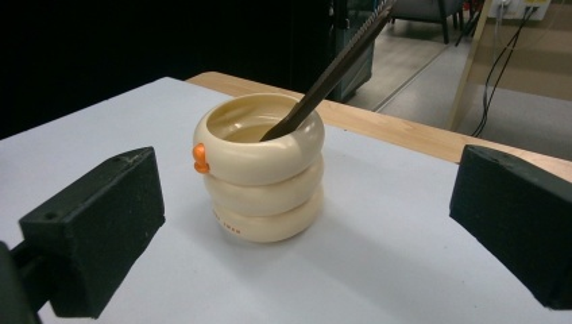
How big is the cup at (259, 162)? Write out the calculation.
Physical span ≈ 12.6 cm
Opposite edges: (259, 93), (259, 240)
Span in pixels = 240 − 93 = 147 px
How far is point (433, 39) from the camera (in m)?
2.98
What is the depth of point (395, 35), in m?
3.19
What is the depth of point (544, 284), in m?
0.07
